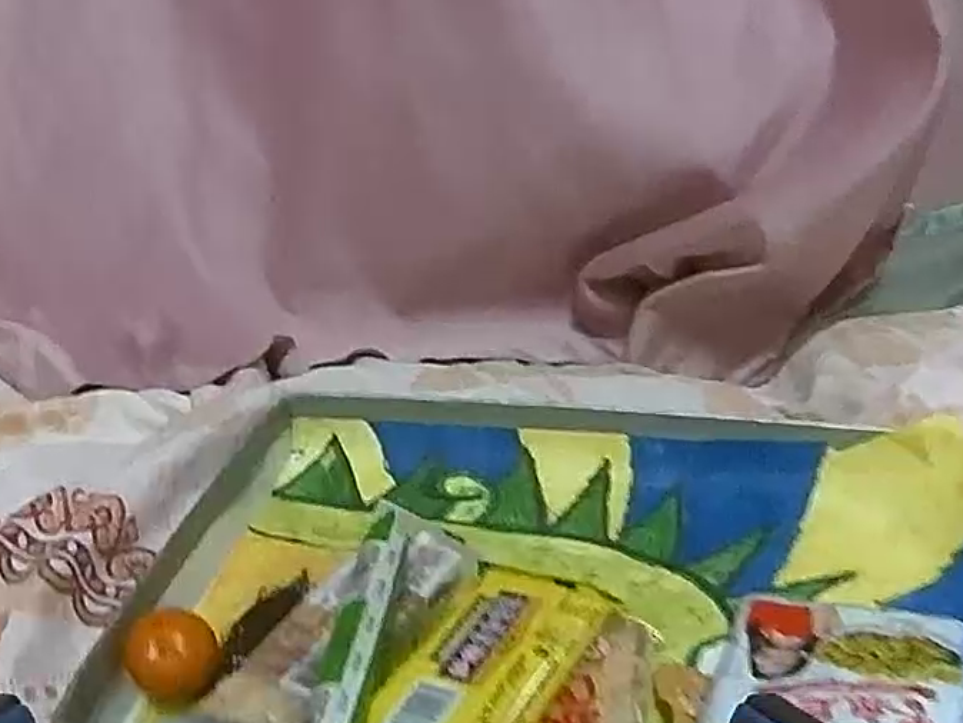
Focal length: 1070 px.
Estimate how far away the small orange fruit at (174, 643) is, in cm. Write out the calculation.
Real size ~ 3.5 cm
Edges: (155, 700), (185, 611)
Apparent size = sqrt((185 - 155)**2 + (700 - 611)**2) = 94 px
Depth = focal length * real size / apparent size = 1070 * 3.5 / 94 = 39.8 cm
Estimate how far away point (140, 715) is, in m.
0.38
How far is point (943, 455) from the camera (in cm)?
45.3
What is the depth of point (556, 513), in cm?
49.8
